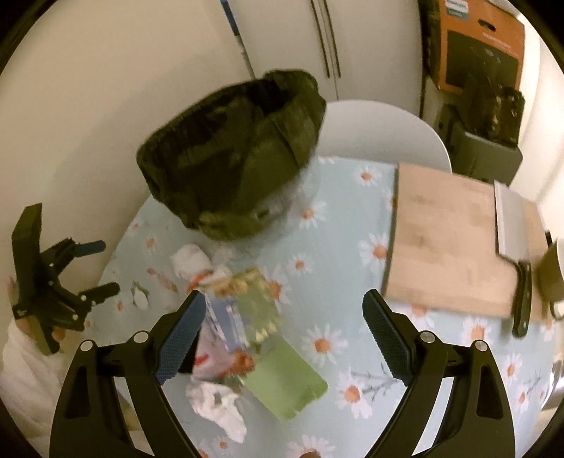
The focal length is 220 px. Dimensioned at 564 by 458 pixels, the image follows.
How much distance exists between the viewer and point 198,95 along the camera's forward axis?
2.038ft

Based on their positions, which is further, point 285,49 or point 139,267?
point 285,49

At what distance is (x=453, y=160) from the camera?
0.63 m

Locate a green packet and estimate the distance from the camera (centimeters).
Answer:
(286, 384), 19.8 centimeters

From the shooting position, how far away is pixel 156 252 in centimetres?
39.1

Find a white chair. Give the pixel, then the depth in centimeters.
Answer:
(381, 134), 37.9 centimeters

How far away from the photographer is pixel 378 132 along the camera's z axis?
0.38 m

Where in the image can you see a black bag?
(233,155)

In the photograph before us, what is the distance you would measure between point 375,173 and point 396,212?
0.313 ft

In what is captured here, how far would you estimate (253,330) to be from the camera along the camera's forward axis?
0.708ft

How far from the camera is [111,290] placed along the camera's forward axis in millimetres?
183

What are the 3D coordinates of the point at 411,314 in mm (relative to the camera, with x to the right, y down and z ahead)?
(164, 100, 223)

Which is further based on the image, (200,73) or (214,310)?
(200,73)

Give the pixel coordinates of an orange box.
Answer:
(479, 42)

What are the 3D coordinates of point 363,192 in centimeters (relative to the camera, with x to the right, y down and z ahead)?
(13.9, -7.0, 34.3)

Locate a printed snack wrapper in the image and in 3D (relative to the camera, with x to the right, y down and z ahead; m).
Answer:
(247, 303), at (-0.039, 0.080, 0.241)

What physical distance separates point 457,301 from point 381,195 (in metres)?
0.21

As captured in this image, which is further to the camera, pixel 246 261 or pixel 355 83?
pixel 355 83

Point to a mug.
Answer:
[553,275]

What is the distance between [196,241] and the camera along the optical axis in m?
0.38

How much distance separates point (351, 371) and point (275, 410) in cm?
9.8

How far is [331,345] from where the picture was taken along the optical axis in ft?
0.76

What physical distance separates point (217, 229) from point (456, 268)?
0.33 metres
